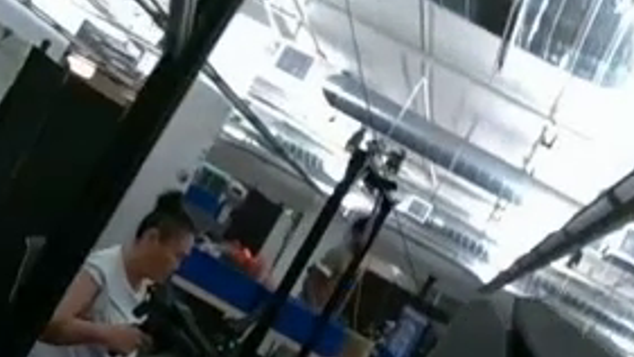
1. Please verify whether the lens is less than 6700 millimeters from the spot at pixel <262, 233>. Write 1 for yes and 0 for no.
1
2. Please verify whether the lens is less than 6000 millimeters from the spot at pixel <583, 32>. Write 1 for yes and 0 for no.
1
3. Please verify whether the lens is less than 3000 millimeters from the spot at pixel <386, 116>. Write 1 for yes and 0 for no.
0
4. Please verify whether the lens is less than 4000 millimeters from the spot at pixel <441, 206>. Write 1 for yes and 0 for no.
0
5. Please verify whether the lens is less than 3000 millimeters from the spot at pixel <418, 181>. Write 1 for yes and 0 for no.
0
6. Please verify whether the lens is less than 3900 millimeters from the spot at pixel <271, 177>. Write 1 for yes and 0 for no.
0
